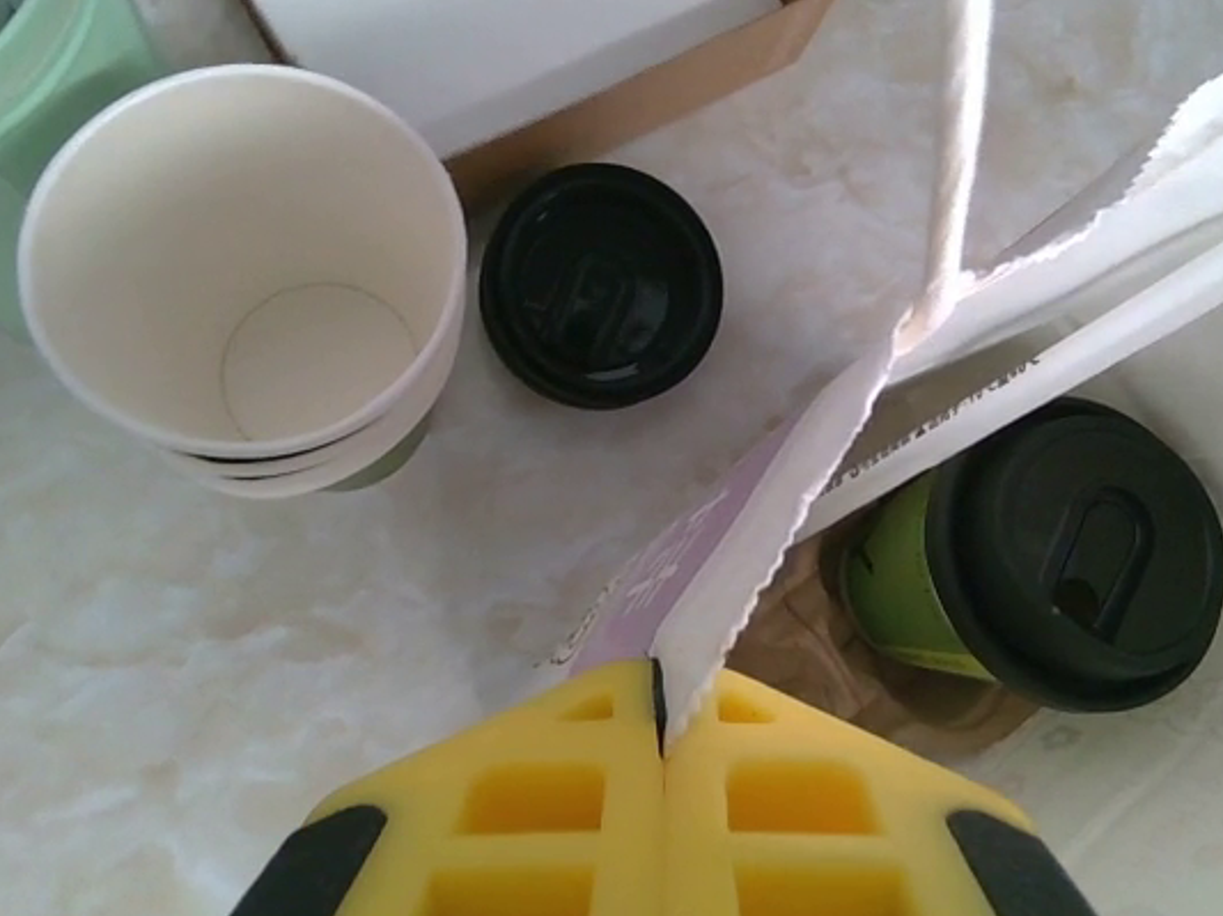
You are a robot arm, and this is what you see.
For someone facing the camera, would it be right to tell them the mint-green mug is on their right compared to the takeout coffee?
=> Yes
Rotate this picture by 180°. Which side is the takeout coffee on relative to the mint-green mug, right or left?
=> Left
